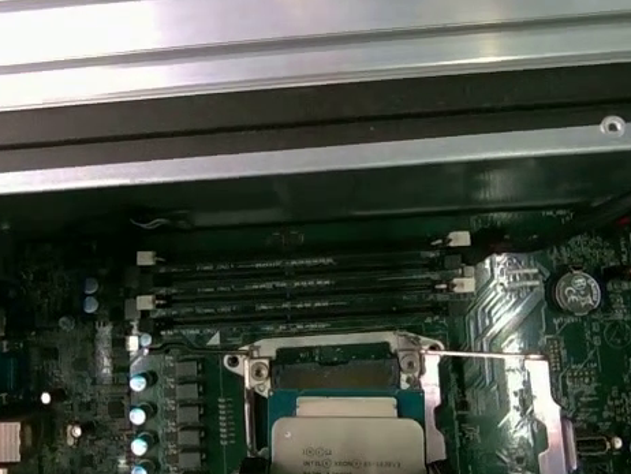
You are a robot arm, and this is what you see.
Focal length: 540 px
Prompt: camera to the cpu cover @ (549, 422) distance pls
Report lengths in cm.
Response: 20.2cm

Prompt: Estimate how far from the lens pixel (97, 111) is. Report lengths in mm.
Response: 115mm

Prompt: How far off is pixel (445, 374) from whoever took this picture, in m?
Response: 0.255m

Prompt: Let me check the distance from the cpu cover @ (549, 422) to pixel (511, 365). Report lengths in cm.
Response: 5.4cm

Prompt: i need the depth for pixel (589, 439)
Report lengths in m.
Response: 0.245m

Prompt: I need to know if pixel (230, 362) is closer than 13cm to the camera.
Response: no

